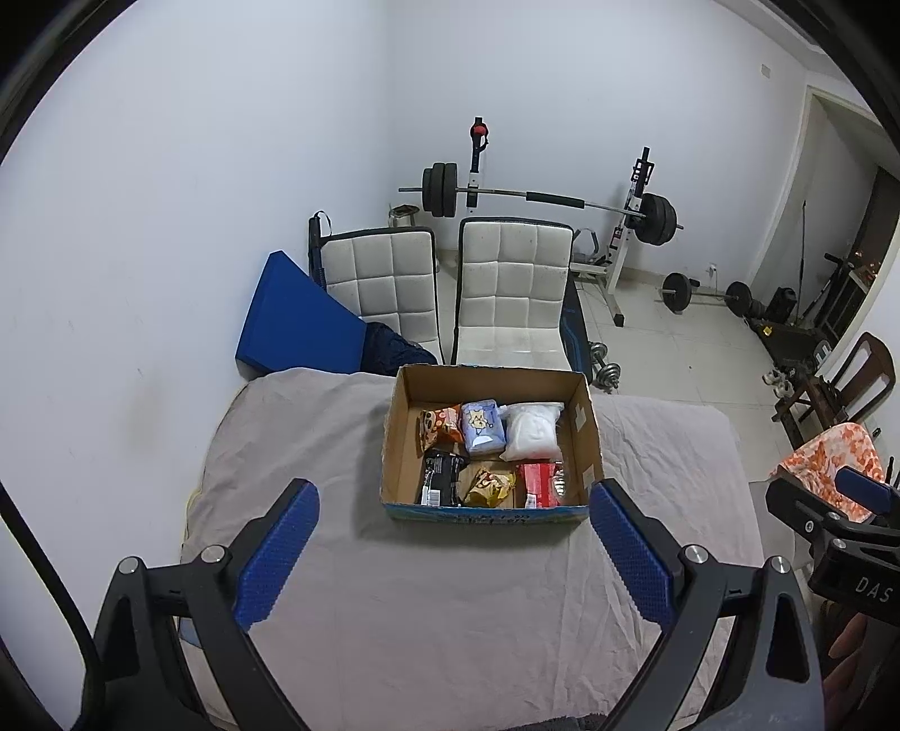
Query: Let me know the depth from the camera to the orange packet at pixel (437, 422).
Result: ~0.607 m
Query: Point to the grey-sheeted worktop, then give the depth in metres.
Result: (450, 607), 0.453 m
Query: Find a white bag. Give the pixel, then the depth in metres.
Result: (532, 430), 0.593 m
